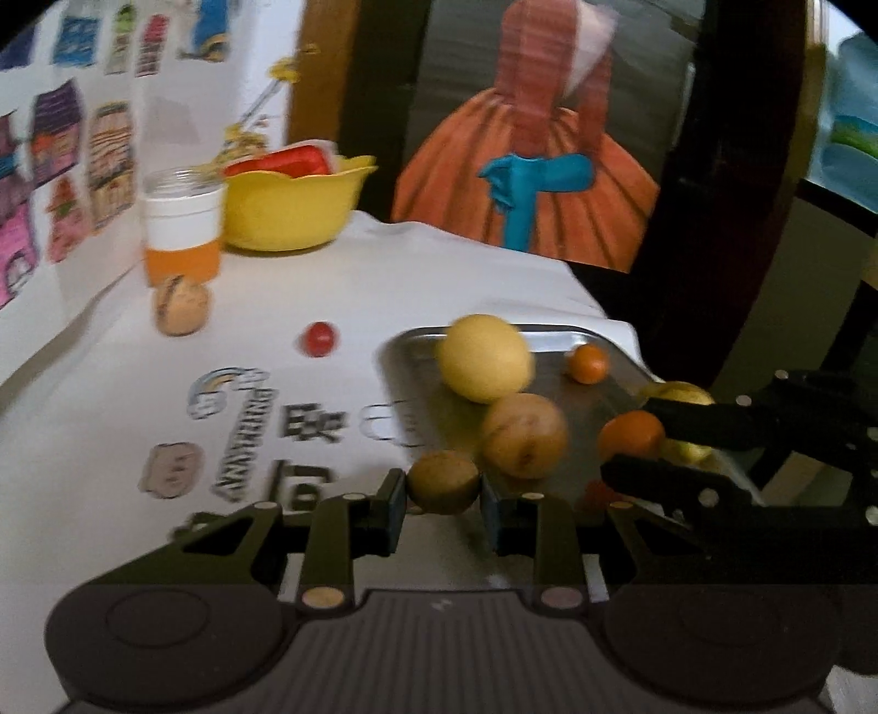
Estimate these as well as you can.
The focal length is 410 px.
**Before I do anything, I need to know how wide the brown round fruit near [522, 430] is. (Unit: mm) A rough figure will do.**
About 46 millimeters

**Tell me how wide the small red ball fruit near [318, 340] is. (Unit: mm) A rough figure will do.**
About 24 millimeters

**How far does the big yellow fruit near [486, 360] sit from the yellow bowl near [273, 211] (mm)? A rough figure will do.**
About 276 millimeters

